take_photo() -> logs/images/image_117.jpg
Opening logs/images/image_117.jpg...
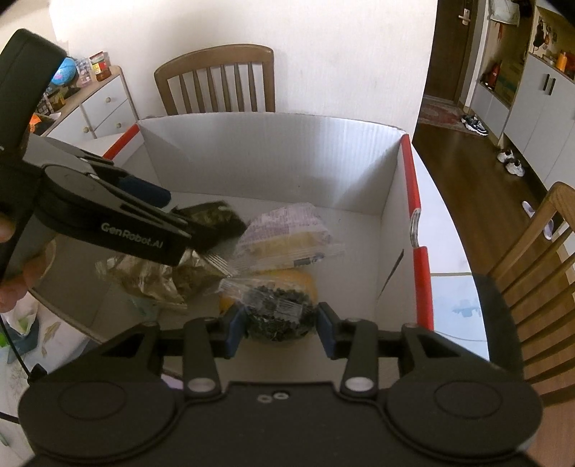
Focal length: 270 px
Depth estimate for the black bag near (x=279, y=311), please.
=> approx. 4.6 inches
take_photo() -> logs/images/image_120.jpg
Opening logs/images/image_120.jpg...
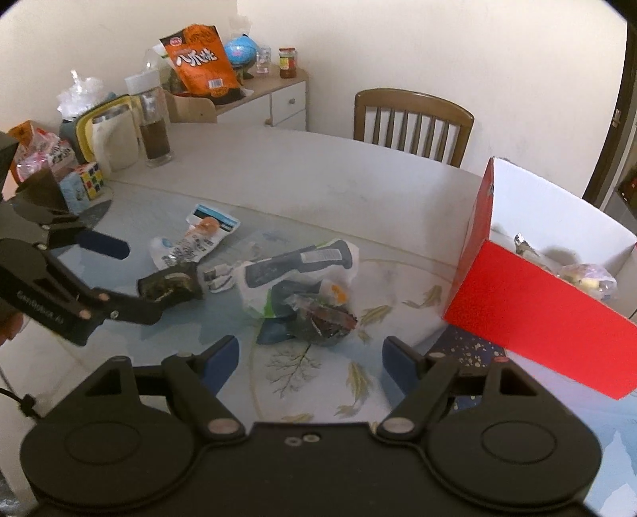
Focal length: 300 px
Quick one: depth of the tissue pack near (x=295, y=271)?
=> approx. 9.1 inches
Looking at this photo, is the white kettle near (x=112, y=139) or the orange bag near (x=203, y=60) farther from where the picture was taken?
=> the orange bag
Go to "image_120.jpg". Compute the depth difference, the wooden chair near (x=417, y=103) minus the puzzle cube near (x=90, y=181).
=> approx. 18.5 inches
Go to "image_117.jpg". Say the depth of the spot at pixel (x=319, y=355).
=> approx. 7.2 inches
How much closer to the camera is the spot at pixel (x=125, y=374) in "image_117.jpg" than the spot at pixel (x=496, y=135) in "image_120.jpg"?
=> 32.2 inches
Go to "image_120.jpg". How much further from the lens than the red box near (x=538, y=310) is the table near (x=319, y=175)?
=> approx. 9.8 inches
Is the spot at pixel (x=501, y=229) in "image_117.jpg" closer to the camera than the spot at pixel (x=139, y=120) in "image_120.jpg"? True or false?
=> false
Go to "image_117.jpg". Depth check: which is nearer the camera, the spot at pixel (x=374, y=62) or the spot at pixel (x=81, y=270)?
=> the spot at pixel (x=81, y=270)
